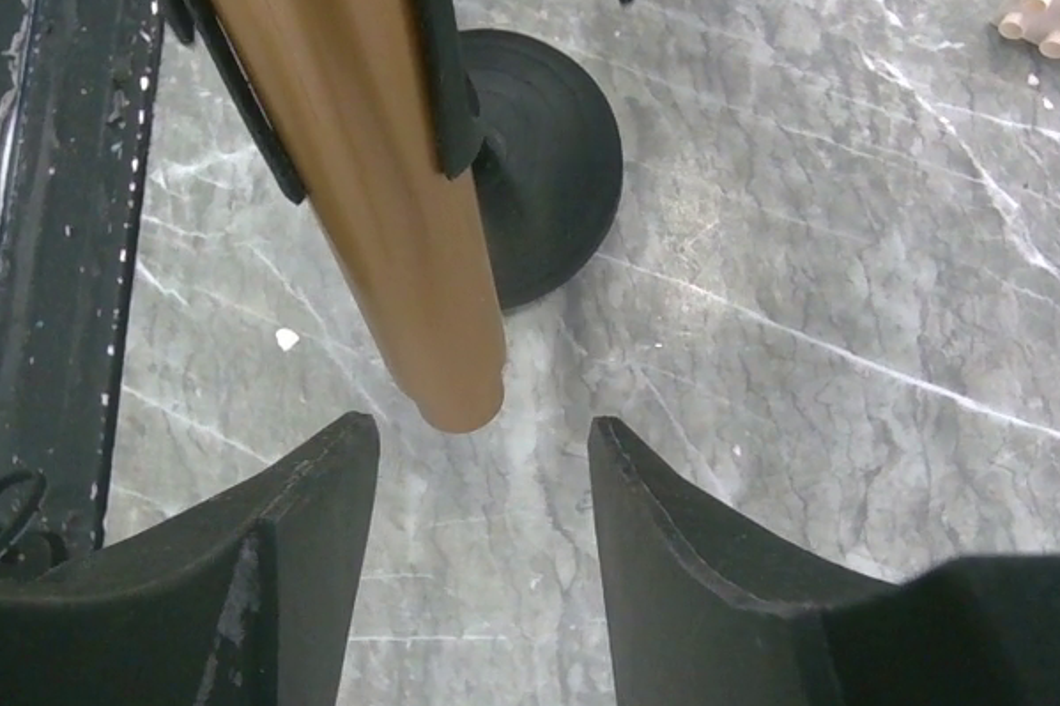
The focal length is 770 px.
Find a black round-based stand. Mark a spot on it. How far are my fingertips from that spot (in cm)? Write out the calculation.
Where the fingertips would meet: pixel (476, 436), depth ≈ 14.9 cm
Black round-based stand: pixel (545, 167), depth ≈ 29.2 cm
Forward = object depth − fingertip depth = 29.2 − 14.9 = 14.3 cm
Right of the fingertips ≈ 2.1 cm
Down from the fingertips ≈ -8.4 cm
Total distance = √(forward² + right² + down²) = √(14.3² + 2.1² + (-8.4)²) = 16.7 cm
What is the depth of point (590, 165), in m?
0.293
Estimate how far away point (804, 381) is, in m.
0.282
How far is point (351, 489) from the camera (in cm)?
12.9
